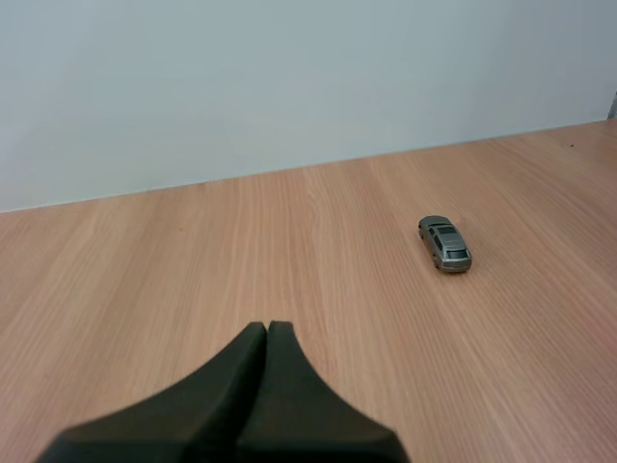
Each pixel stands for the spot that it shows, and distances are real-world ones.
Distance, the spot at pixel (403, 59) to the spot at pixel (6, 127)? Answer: A straight line from the spot at pixel (403, 59) to the spot at pixel (6, 127) would be 45.4 cm long.
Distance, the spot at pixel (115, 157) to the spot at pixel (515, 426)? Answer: A straight line from the spot at pixel (115, 157) to the spot at pixel (515, 426) would be 47.3 cm long.
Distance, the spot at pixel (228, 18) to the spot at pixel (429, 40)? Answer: A straight line from the spot at pixel (228, 18) to the spot at pixel (429, 40) would be 21.6 cm long.
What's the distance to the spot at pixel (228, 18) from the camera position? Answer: The depth of the spot at pixel (228, 18) is 37.4 cm.
